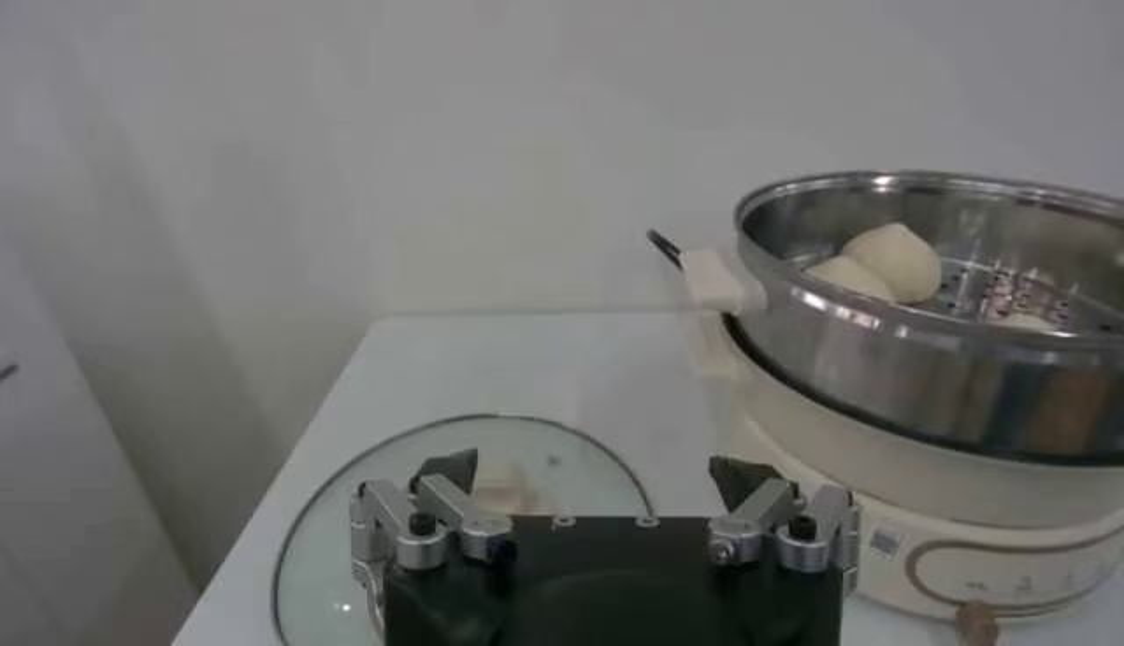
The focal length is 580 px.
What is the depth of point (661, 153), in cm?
65.7
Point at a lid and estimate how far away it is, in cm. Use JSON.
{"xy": [548, 471], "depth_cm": 50.7}
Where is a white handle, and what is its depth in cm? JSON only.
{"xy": [727, 290], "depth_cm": 38.7}
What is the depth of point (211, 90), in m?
0.623
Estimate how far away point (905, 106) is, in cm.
62.6
